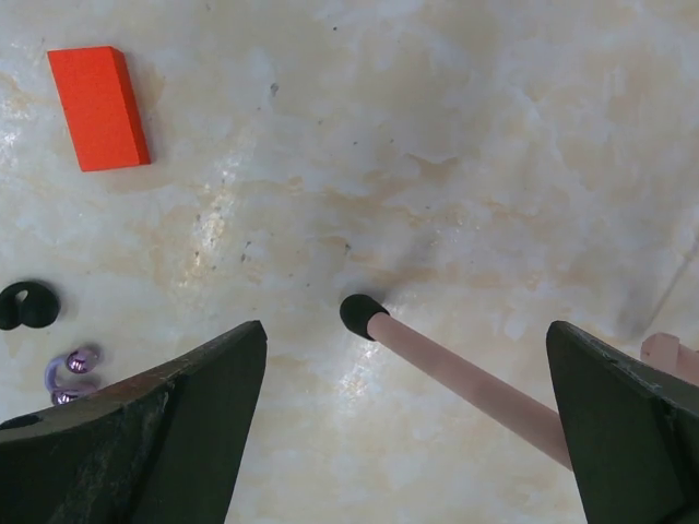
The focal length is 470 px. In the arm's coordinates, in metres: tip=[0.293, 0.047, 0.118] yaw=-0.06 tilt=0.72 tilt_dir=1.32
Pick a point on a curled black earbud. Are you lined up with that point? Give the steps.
Curled black earbud: at (27, 305)
Where the gripper would land, going straight down: (375, 271)
Error right in the image ≈ -0.165 m
Error up in the image ≈ -0.011 m
Image right, in the arm's axes = (cos(yaw), sin(yaw)) = (cos(-0.06), sin(-0.06)) = (0.998, -0.060)
Image up, in the arm's axes = (-sin(yaw), cos(yaw)) = (0.060, 0.998)
Move = error right * image right + error up * image up = -0.165 * (0.998, -0.060) + (-0.011) * (0.060, 0.998) = (-0.165, -0.001) m
New position = tip + move = (0.293, 0.047) + (-0.165, -0.001) = (0.128, 0.046) m
Length of the move = sqrt((-0.165)^2 + (-0.001)^2) = 0.165 m
Lined up (within 0.02 m)? 0.165 >= 0.02, so no
